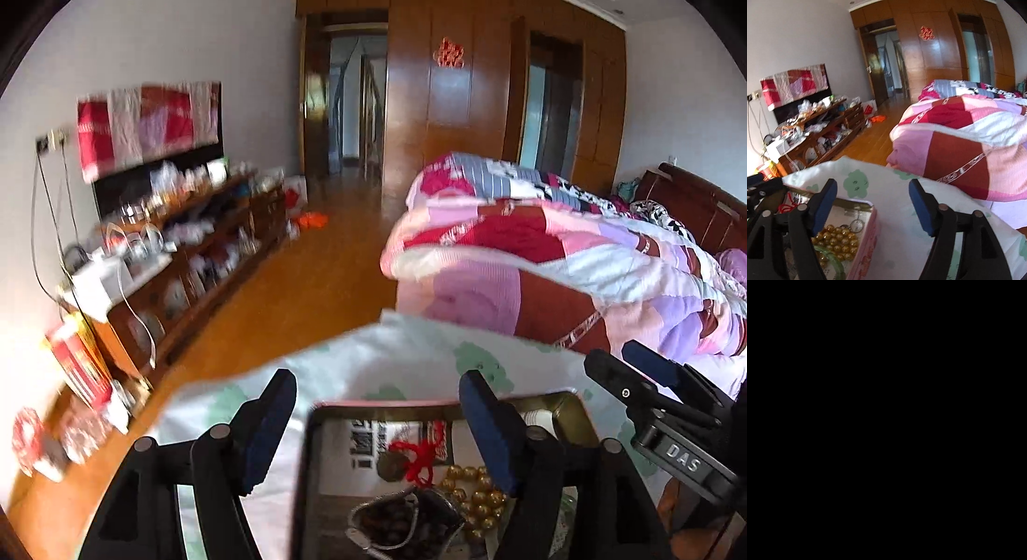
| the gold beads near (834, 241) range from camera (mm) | 114 |
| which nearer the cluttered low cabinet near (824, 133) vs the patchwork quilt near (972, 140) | patchwork quilt |
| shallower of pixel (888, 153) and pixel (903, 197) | pixel (903, 197) |
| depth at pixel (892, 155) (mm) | 420 |
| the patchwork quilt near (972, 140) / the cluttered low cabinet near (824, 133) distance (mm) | 1299 |
